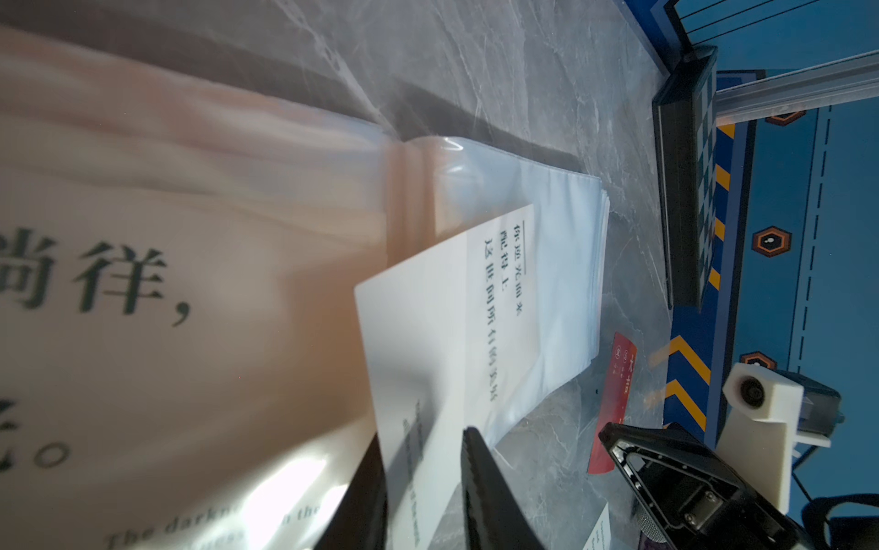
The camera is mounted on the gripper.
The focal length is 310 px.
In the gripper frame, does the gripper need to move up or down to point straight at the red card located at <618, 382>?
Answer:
Down.
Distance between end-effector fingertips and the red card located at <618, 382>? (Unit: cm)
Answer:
Approximately 35.1cm.
